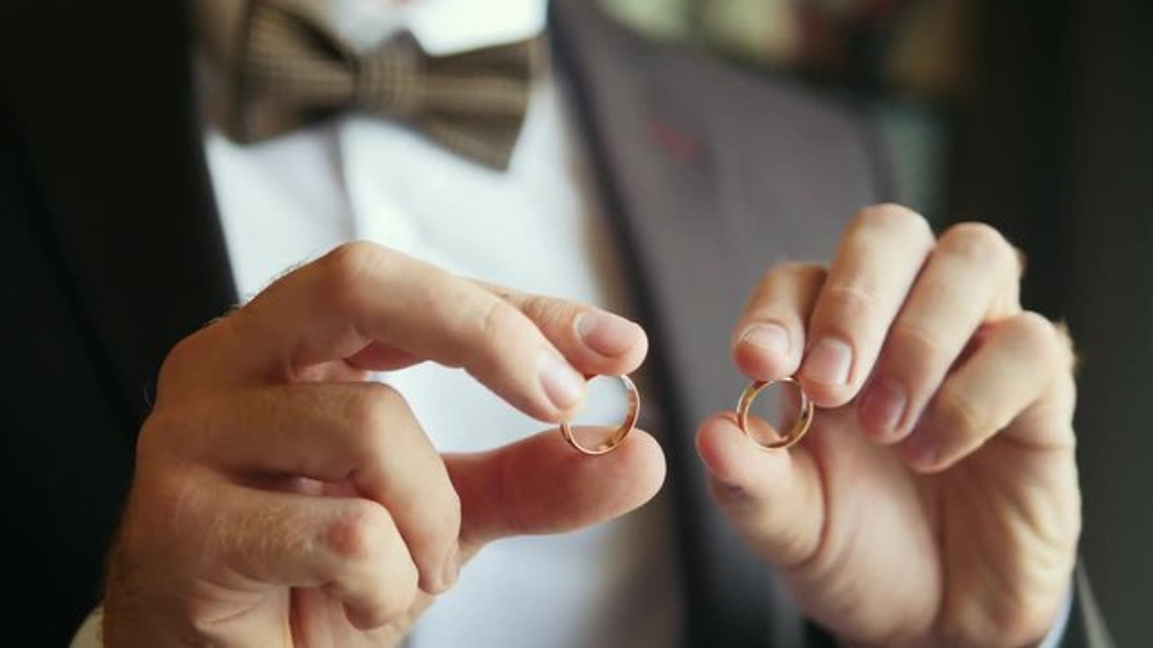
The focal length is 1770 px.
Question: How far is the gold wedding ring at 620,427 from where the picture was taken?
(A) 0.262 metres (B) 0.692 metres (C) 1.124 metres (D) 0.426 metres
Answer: (D)

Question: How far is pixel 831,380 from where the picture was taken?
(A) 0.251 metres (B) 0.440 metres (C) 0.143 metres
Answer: (B)

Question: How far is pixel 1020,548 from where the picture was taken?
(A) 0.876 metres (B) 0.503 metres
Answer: (B)

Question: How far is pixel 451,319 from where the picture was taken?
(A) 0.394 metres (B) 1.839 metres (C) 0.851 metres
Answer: (A)

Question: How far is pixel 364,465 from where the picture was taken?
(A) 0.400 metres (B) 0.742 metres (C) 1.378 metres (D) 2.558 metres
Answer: (A)

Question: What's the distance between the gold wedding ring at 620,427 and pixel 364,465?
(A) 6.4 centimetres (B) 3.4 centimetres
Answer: (A)

